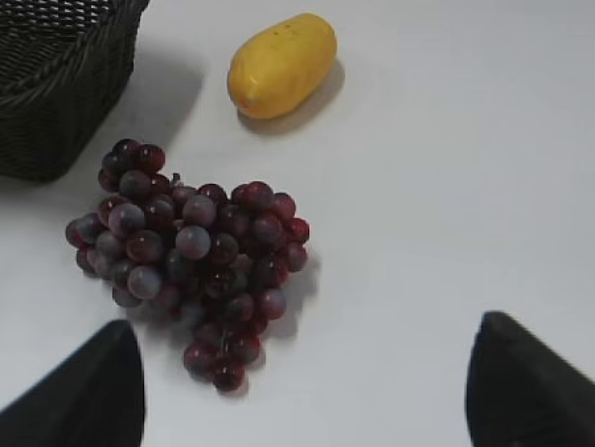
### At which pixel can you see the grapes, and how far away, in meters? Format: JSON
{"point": [188, 251], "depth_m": 0.343}

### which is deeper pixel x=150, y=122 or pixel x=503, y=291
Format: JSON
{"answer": "pixel x=150, y=122"}

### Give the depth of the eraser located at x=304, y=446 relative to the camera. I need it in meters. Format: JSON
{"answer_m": null}

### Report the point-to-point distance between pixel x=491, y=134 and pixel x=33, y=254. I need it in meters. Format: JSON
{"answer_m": 0.335}

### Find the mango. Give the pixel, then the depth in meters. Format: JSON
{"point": [280, 64], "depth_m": 0.477}

